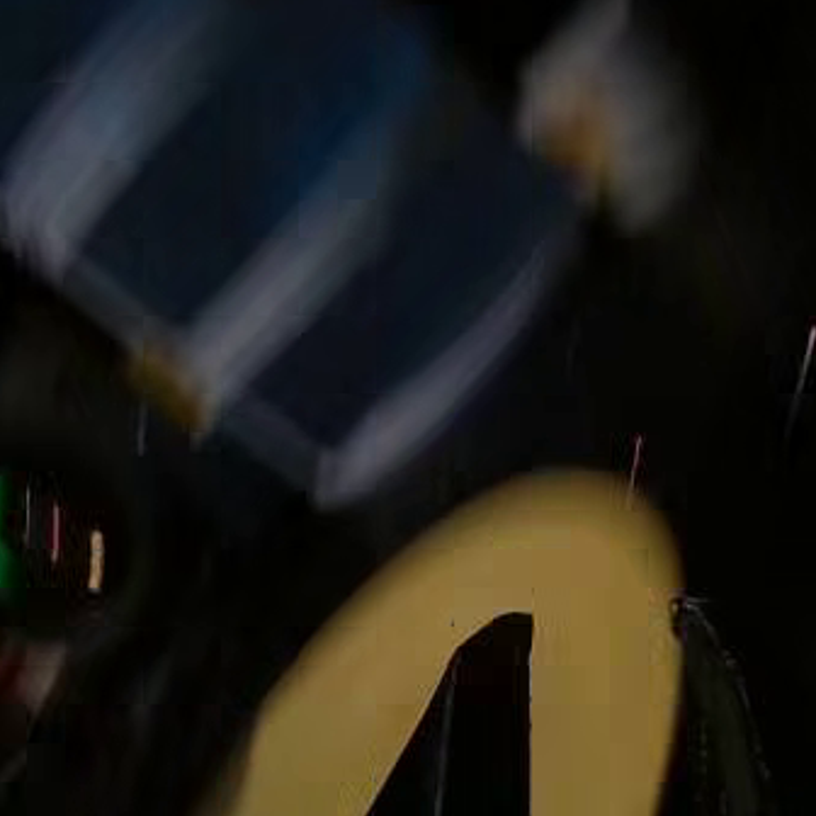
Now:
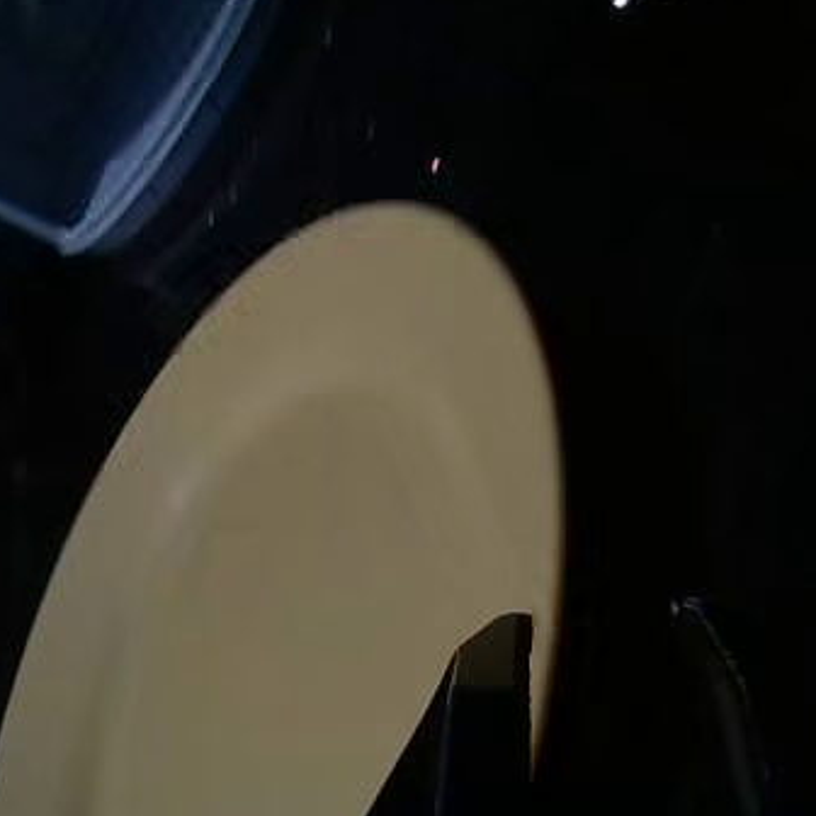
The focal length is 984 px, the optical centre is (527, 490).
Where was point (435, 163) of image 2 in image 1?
[637, 441]
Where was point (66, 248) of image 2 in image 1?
[324, 468]
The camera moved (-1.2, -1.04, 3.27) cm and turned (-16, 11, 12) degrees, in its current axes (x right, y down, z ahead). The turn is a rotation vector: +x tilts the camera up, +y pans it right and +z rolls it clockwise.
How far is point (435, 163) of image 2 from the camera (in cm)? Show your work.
Same point in image 1: (637, 441)
Lens distortion: small
Without the rotation = (637, 441) rotated by (16, -11, -12) degrees = (405, 152)
Disparity in x = 405 - 435 = -30 px
Pixels from centre = 405 - 527 = -122 px
Depth = (focal length × move right - pixels from centre × move ahead) / disparity = (984 × (-1.2) - (-122) × 3.27) / (-30) = (-1180.8 - (-398.94)) / (-30) = -781.86 / (-30) = 26.1 cm
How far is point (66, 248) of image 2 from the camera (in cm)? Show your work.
Same point in image 1: (324, 468)
Lens distortion: small
Without the rotation = (324, 468) rotated by (16, -11, -12) degrees = (72, 245)
Disparity in x = 72 - 66 = 6 px, too small to triangulate
Estimated depth ≈ 47.5 cm
